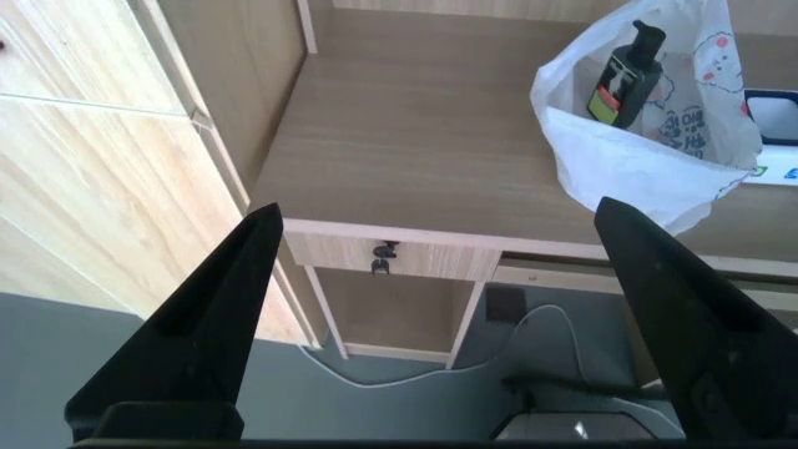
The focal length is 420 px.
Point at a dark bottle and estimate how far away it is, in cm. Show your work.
Position in the image: (632, 70)
Edges: (607, 63), (654, 88)
Apparent size = √((654 - 607)² + (88 - 63)²) = 53 px
Physical size ≈ 6.7 cm
Distance = focal length × physical size / apparent size = 420 × 6.7 / 53 = 53.1 cm
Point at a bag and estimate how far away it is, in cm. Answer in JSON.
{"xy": [666, 164], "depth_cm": 42.5}
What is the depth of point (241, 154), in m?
0.53
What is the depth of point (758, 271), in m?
0.49
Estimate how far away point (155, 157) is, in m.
0.50
